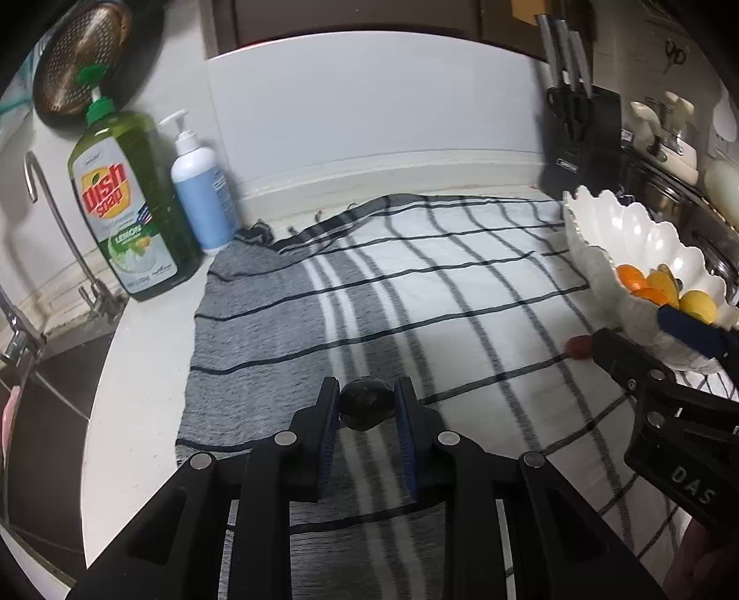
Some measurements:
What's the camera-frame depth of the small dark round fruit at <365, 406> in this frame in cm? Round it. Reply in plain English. Close to 12 cm.
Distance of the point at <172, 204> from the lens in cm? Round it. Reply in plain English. That's 24 cm.
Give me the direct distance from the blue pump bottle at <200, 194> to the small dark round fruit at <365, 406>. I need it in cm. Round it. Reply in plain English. 29 cm
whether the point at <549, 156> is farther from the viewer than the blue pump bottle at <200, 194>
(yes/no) yes
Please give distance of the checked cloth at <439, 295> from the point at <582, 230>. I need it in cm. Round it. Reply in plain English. My estimate is 22 cm.
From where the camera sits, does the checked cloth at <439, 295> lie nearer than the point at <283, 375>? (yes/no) no
